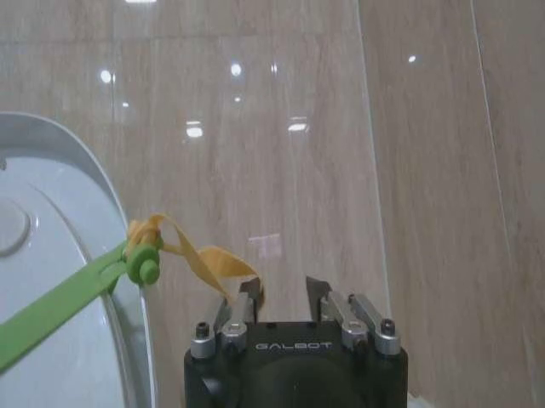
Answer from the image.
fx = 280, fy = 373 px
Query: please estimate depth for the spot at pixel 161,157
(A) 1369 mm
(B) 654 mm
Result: (B) 654 mm
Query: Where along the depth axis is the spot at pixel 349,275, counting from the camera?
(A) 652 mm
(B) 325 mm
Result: (A) 652 mm
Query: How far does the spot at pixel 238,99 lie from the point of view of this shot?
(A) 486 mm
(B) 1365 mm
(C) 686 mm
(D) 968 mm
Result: (C) 686 mm
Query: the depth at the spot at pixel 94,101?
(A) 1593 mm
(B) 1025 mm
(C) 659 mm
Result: (C) 659 mm
